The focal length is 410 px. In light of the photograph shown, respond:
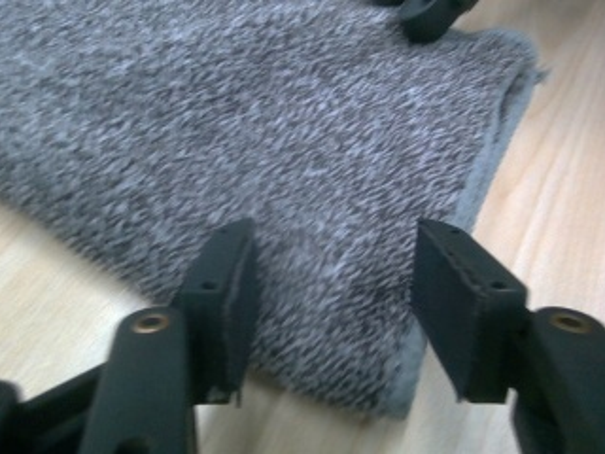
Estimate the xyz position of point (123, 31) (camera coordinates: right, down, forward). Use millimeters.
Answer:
(-61, -66, 137)

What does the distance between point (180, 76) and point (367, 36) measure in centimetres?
7.2

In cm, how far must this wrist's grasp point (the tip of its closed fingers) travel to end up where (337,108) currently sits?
4.8

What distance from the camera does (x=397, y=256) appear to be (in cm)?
10.1

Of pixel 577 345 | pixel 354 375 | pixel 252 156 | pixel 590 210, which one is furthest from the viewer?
pixel 590 210

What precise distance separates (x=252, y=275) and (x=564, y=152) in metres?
0.13

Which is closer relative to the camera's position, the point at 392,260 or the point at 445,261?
the point at 445,261

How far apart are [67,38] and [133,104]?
0.134 feet

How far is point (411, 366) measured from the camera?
0.09 meters

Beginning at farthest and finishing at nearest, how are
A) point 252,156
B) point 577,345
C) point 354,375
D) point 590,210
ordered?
point 590,210 → point 252,156 → point 354,375 → point 577,345

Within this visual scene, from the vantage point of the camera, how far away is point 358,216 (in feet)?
0.34

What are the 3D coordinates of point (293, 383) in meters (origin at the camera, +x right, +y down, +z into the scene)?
(-0.002, 0.034, 0.091)

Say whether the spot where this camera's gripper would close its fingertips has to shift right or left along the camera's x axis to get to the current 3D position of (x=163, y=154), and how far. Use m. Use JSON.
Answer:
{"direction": "left", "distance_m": 0.046}

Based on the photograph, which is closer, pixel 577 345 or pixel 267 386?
pixel 577 345

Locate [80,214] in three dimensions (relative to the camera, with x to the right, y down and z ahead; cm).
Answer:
(-5.4, -0.3, 9.8)

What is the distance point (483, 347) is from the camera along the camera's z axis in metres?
0.07

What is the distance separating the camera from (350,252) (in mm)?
100

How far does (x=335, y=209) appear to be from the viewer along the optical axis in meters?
0.11

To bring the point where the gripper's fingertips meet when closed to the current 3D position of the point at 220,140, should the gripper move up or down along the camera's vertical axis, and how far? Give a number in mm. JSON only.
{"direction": "up", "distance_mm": 32}

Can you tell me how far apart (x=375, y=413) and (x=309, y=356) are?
20mm

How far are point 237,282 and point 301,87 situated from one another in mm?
84

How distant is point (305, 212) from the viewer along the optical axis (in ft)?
0.34

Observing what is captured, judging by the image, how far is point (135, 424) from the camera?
4.6cm

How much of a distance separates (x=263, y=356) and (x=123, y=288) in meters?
0.04

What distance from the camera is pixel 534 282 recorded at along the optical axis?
0.12 metres

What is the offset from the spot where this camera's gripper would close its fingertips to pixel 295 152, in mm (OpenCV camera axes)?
(-10, -29, 4)
